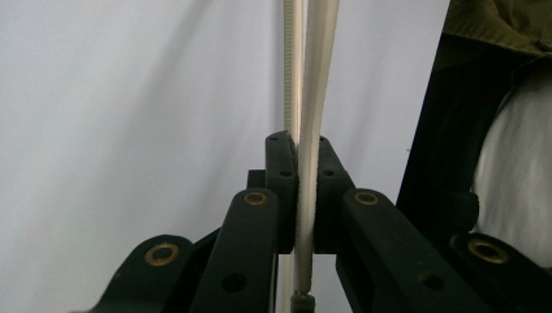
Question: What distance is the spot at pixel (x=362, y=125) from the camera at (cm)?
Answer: 17.5cm.

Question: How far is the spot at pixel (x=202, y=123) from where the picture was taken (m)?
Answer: 0.159m.

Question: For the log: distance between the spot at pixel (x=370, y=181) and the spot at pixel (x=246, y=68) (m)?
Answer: 0.100m.

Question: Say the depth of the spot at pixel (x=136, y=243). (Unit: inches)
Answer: 5.6in.

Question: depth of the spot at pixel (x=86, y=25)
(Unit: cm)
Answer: 15.9cm.

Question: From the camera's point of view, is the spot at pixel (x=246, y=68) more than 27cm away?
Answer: Nope.

